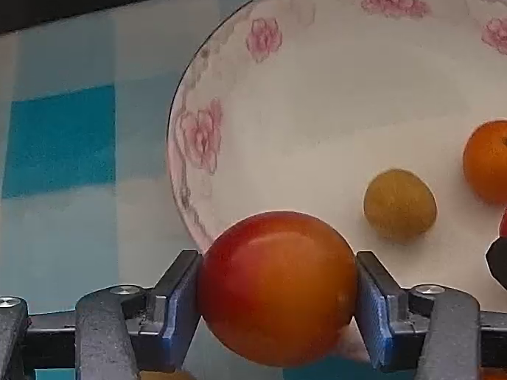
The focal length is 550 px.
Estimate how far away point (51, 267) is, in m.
0.21
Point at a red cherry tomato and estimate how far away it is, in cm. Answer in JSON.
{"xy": [276, 284], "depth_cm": 12.3}
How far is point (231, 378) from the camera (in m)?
0.18
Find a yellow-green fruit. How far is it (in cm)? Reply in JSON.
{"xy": [399, 205], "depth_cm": 19.2}
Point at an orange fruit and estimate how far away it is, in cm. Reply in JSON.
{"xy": [502, 155], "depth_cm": 20.0}
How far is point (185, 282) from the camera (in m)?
0.12
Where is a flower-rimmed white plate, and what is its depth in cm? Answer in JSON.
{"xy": [338, 78], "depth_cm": 24.9}
